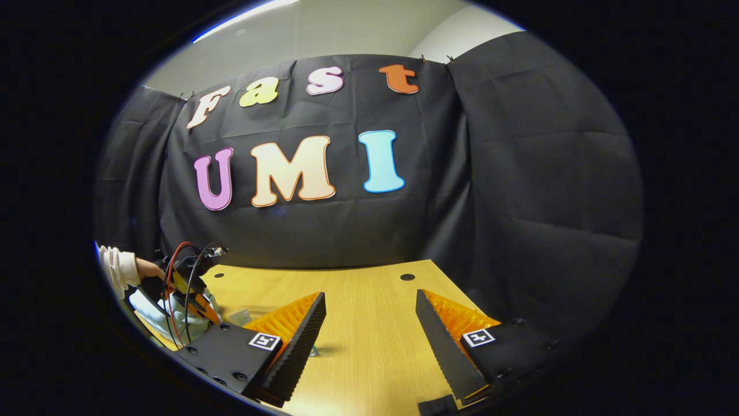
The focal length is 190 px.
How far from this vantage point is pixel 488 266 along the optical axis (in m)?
0.772

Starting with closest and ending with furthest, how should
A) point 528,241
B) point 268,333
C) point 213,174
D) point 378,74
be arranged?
point 268,333 → point 528,241 → point 213,174 → point 378,74

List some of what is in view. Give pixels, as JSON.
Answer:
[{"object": "white suitcase", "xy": [156, 315]}, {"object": "pale sleeve", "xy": [115, 268]}]

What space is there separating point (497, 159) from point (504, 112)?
27.2 centimetres

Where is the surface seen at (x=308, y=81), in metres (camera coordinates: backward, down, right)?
(-0.764, -0.853, -0.347)

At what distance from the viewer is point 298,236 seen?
0.781 meters

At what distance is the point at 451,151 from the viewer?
2.862ft

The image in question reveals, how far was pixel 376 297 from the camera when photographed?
1.853 feet

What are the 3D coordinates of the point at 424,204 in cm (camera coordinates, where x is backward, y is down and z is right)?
(-84.5, -5.0, 26.0)

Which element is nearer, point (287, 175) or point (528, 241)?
point (528, 241)

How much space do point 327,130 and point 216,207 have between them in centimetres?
69.5

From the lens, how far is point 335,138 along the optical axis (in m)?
0.791

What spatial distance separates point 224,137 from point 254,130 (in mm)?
196

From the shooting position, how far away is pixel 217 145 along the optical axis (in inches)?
26.79

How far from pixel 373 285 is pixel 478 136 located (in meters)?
0.954

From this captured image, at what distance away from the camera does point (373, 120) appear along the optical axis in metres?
0.817

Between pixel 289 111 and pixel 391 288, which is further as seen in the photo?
pixel 289 111

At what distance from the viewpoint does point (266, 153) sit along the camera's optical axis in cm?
72.8
